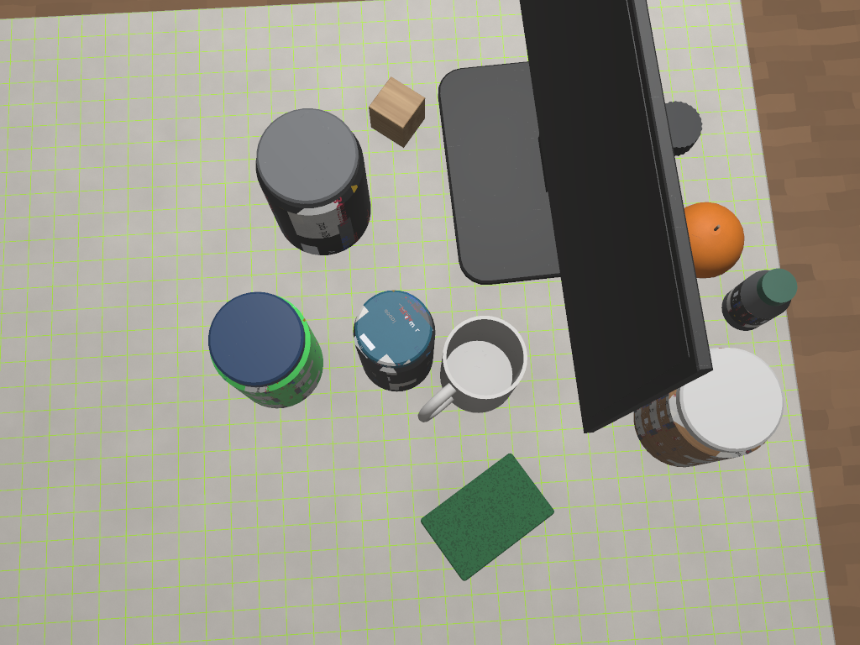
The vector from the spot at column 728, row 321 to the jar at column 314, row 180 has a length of 41 centimetres.
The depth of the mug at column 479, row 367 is 86 centimetres.
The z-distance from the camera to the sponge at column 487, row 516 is 80 centimetres.
